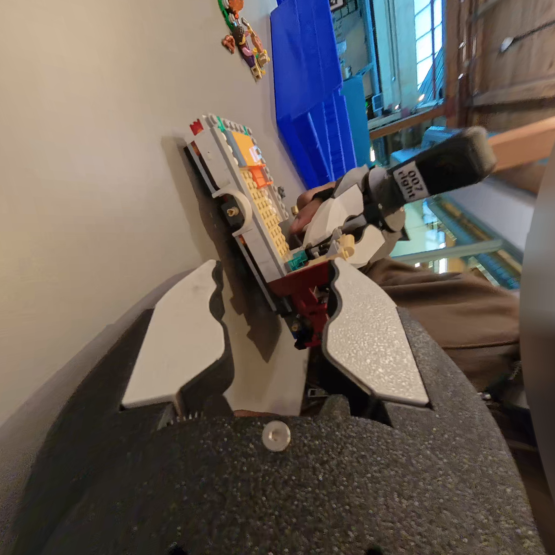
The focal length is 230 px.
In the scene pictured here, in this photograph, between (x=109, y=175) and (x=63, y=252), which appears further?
(x=109, y=175)

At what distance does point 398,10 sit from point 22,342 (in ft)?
25.073

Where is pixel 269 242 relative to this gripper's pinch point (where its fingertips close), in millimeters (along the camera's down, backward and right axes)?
(-14, -18, -5)

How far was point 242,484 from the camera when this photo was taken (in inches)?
1.69

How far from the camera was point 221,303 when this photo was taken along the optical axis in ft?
0.342

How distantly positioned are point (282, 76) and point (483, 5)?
5.991 meters

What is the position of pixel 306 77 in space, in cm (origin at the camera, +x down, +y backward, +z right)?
(-29.3, -34.2, 4.3)

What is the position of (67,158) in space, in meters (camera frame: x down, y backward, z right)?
(-0.045, -0.089, -0.080)

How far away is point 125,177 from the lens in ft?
0.361

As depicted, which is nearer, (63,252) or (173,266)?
(63,252)

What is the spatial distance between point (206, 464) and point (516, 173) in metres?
5.361

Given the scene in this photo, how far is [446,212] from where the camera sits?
14.439 feet

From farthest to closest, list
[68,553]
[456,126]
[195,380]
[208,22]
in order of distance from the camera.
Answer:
[456,126], [208,22], [195,380], [68,553]

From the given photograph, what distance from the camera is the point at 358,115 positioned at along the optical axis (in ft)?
2.751

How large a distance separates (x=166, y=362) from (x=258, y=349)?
135 mm

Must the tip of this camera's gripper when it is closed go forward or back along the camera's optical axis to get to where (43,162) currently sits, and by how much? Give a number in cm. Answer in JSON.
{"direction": "back", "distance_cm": 6.2}

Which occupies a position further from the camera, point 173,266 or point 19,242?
point 173,266

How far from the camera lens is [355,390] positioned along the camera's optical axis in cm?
6.5

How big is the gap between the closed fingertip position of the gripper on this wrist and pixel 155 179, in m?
0.081

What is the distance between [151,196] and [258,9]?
451 millimetres

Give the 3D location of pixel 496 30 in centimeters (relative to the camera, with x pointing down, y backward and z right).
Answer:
(-403.9, -381.2, 358.0)

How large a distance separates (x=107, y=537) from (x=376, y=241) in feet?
0.819

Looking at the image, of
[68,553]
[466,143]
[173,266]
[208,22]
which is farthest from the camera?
[208,22]

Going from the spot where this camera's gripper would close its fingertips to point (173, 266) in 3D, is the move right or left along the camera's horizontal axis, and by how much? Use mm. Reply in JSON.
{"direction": "left", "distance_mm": 56}

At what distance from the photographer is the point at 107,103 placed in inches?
4.24

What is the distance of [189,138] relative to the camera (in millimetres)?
157

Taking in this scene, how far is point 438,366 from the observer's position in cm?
6.8
